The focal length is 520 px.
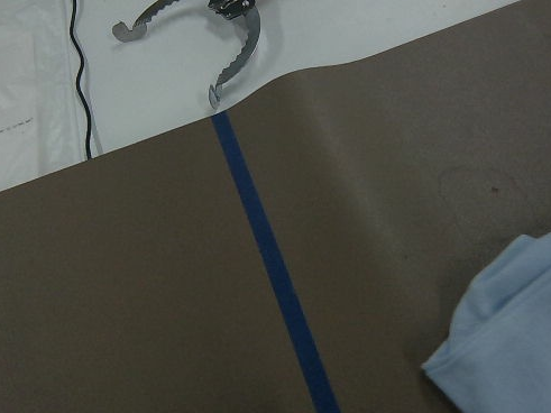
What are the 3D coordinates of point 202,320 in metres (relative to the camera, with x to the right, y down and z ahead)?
(-0.037, 0.057, 0.263)

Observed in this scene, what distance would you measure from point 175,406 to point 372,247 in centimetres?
12.3

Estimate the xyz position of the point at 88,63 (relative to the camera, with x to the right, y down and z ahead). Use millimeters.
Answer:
(-191, -146, 525)

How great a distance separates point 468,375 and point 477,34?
0.688 ft

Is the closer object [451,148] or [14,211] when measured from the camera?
[451,148]

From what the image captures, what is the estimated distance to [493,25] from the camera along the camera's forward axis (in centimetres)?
33.0

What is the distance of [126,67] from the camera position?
514 mm

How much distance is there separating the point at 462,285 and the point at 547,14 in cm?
19.2

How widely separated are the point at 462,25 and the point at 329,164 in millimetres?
133

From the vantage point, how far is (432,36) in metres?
0.33

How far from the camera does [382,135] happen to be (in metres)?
0.30

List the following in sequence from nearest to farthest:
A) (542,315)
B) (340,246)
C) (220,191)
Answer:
1. (542,315)
2. (340,246)
3. (220,191)

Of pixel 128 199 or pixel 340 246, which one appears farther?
pixel 128 199

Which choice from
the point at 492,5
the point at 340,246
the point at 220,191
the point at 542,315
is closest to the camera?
the point at 542,315

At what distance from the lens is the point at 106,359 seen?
261 millimetres

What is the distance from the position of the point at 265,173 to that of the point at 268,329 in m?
0.09

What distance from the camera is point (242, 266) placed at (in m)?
0.27

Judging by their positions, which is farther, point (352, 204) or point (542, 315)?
point (352, 204)

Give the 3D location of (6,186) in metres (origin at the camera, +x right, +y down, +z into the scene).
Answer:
(-0.241, -0.018, 0.460)

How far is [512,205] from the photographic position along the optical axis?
0.27 meters

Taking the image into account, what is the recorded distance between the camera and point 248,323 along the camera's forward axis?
0.26m

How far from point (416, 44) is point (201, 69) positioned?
23.2cm

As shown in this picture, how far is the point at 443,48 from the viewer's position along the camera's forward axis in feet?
1.07
